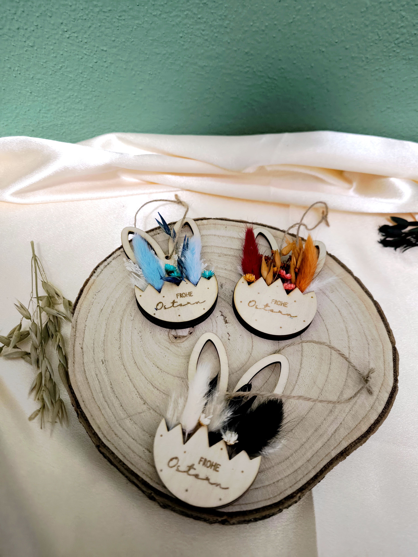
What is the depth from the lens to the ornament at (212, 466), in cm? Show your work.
Edges: (220, 339), (171, 492)
Real span across the line of sight ≈ 10.8 cm
Span in pixels = sqrt((220 - 171)^2 + (492 - 339)^2) = 161 px
Focal length ≈ 390 px
Depth = focal length * real span / span in pixels = 390 * 10.8 / 161 = 26.2 cm
